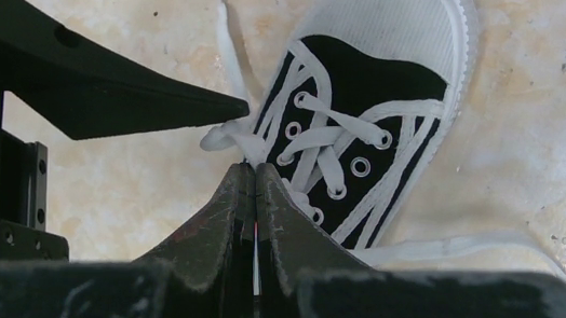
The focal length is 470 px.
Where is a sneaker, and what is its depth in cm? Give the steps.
Position in the image: (351, 124)
Edge pixels: (292, 36), (441, 141)
Size in the image = sqrt((441 - 292)^2 + (141 - 36)^2) = 182 px
True size ≈ 8.7 cm
Depth = focal length * true size / size in the image = 470 * 8.7 / 182 = 22.5 cm
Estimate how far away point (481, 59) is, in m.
0.234
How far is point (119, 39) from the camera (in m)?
0.327
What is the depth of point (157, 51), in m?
0.314
